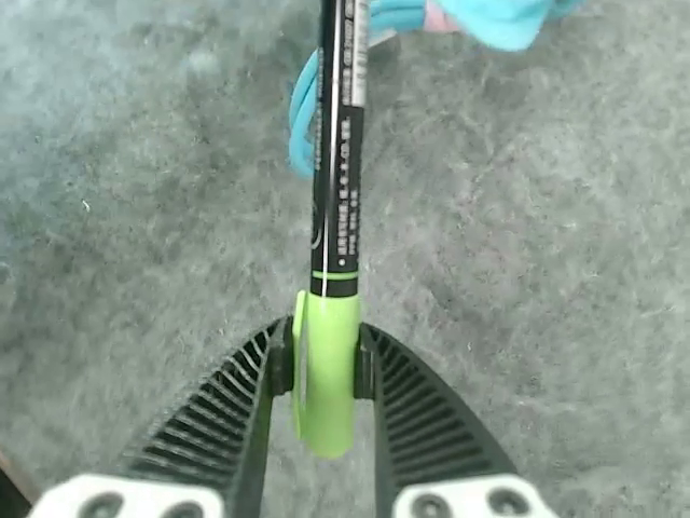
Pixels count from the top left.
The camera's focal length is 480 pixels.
Ranking pixel (25, 431) and the pen at (336, 216) by distance from the camera, which comes out farther? Answer in JSON.
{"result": "pixel (25, 431)"}

Find the distance between pixel (473, 139) and the camera. (in m) Answer in JSON.
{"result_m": 0.230}

what depth is pixel (598, 157) at
(in m) Answer in JSON.
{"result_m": 0.237}

How far from the camera would you say pixel (394, 235) is (m)? Answer in JSON.
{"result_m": 0.226}

Tell me the distance from the camera to pixel (459, 422). (in m) Answer in JSON.
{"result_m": 0.095}

Range to pixel (530, 328) (m)? Answer in JSON.
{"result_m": 0.235}

Give me the depth of pixel (672, 444). (in m) Answer in JSON.
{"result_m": 0.246}

Could you work out the distance between pixel (473, 139) and the pen at (336, 216) (m)? Answer in JSON.
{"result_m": 0.134}

